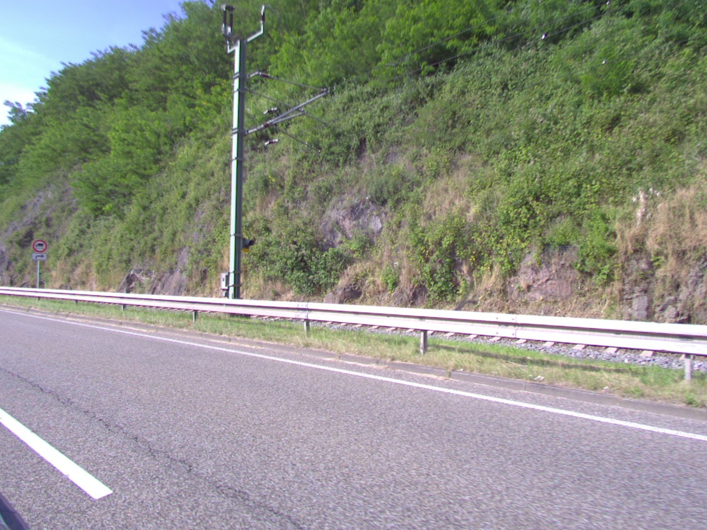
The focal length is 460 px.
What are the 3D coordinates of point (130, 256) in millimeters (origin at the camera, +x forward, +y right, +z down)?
(32372, -15757, -571)

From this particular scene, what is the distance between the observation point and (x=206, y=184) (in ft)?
94.1

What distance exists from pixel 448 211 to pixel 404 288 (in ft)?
11.2

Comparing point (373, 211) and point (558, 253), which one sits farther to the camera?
point (373, 211)

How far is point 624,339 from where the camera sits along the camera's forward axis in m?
5.22

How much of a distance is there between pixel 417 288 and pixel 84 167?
3201cm

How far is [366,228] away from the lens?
69.5 feet

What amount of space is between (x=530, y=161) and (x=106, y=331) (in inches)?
590

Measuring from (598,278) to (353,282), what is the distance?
9645mm

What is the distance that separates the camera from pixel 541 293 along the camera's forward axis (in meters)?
14.8

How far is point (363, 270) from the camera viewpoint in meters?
20.0

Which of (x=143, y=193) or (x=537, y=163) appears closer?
(x=537, y=163)

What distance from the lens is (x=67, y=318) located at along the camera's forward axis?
1498 centimetres

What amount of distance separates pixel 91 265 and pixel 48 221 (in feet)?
38.9

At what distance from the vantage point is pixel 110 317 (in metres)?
13.3

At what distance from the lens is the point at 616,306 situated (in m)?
13.2

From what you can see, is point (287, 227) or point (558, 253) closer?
point (558, 253)

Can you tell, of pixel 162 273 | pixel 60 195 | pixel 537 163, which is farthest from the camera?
pixel 60 195

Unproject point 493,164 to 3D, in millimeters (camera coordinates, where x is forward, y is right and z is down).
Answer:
(17820, 5409, -3768)

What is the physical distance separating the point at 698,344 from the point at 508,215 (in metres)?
11.3

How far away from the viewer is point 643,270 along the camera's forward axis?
12.7 m

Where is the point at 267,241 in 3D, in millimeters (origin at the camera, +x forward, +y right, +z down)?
(23324, -4362, -1180)

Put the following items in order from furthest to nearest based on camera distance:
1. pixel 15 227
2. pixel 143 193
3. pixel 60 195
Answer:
pixel 15 227 > pixel 60 195 > pixel 143 193
